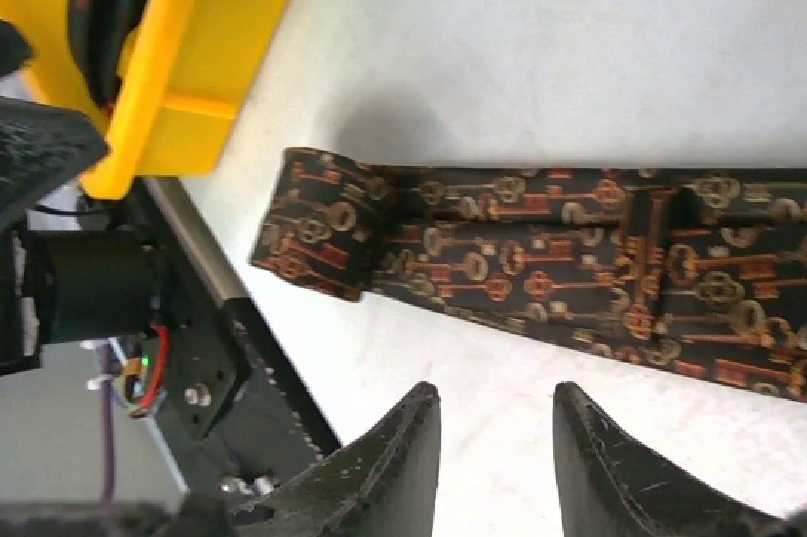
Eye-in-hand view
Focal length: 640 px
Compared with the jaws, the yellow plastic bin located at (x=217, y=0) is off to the left.
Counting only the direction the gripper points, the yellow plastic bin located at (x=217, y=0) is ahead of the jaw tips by 19.7 cm.
